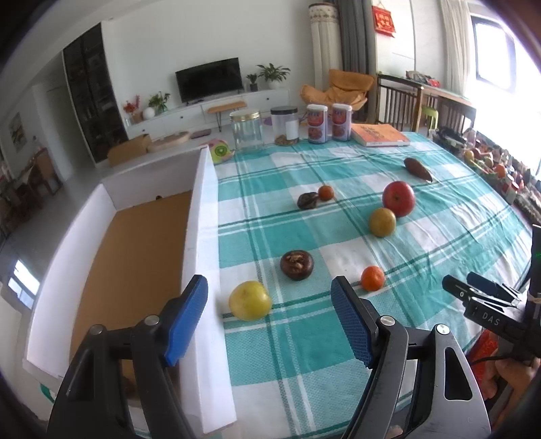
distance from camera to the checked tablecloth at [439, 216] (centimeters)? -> 32.8 centimeters from the camera.
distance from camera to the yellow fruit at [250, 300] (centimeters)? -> 22.1 centimeters from the camera.
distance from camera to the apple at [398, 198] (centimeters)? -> 31.6 centimeters from the camera.
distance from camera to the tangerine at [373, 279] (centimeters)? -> 23.6 centimeters from the camera.
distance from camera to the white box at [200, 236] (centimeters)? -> 22.7 centimeters from the camera.
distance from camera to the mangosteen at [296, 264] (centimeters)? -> 26.9 centimeters from the camera.
